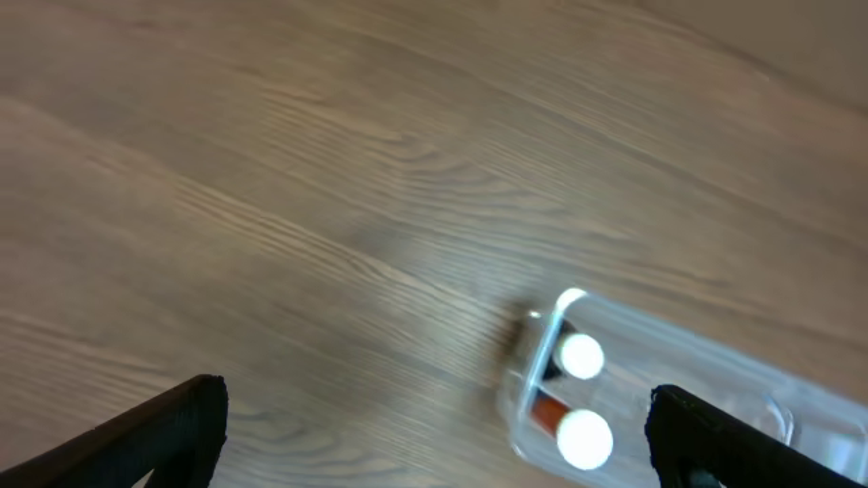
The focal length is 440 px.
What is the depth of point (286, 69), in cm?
43.0
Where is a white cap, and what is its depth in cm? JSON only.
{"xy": [586, 441], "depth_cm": 27.6}
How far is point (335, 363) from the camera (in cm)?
39.8
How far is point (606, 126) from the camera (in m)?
0.46
